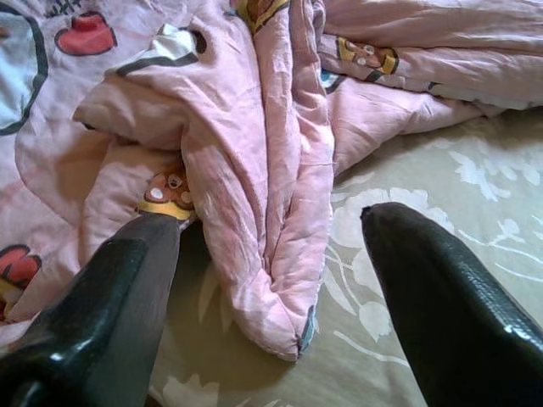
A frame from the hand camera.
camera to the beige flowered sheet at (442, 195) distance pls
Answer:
Approx. 34.6 centimetres
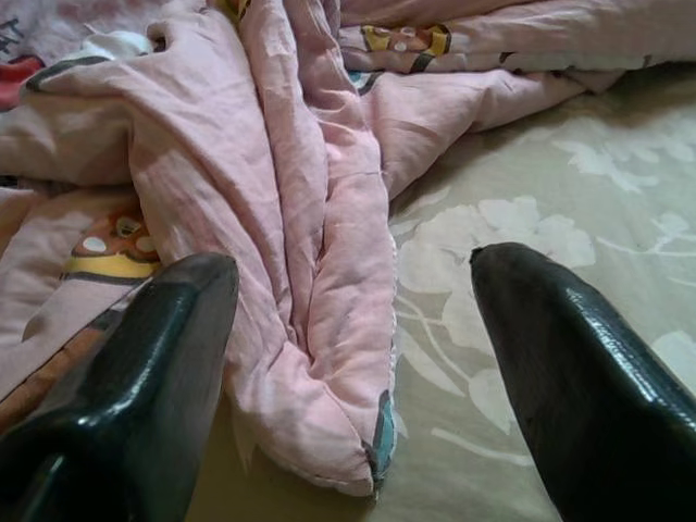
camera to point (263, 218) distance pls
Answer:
Approx. 20.6 centimetres
